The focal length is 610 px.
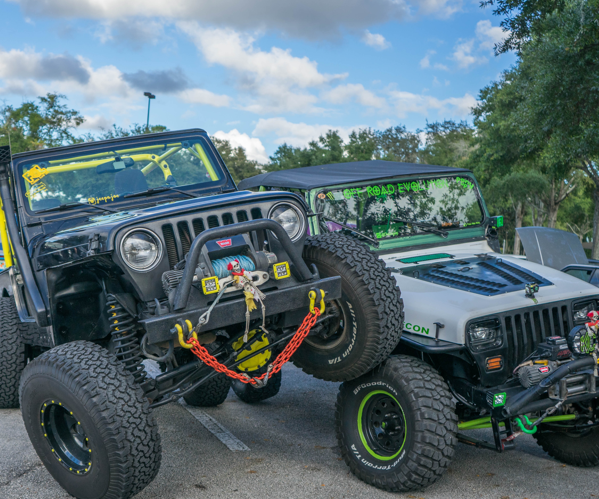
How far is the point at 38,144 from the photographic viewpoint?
1092 inches

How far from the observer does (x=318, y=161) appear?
130 feet

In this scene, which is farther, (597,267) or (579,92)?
(579,92)

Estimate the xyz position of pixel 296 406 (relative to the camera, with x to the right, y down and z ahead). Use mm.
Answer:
(-34, 1591, 6148)

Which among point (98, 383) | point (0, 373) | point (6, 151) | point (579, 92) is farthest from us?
point (579, 92)

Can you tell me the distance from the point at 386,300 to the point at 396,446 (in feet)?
3.37

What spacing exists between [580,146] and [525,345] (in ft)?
29.1

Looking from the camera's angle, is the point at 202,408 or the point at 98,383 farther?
the point at 202,408

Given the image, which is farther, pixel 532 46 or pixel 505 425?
pixel 532 46

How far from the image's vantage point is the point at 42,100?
94.9 ft

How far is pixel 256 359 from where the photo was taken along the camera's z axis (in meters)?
4.26

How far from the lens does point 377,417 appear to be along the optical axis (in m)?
4.17

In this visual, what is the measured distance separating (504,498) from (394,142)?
53309mm

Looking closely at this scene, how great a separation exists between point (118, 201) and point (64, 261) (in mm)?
1006

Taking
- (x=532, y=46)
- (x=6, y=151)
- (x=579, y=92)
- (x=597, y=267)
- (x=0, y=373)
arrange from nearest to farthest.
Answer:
(x=6, y=151)
(x=0, y=373)
(x=597, y=267)
(x=579, y=92)
(x=532, y=46)

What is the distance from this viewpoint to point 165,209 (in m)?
3.75

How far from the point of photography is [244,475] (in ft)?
14.3

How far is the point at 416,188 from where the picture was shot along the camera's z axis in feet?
19.1

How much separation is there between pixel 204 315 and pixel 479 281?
2.14 metres

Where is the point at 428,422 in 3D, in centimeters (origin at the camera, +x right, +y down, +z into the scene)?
(80, 107, 374)

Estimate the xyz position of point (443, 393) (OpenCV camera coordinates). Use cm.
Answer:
(92, 92, 384)

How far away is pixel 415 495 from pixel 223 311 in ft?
5.92

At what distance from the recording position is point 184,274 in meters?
3.36
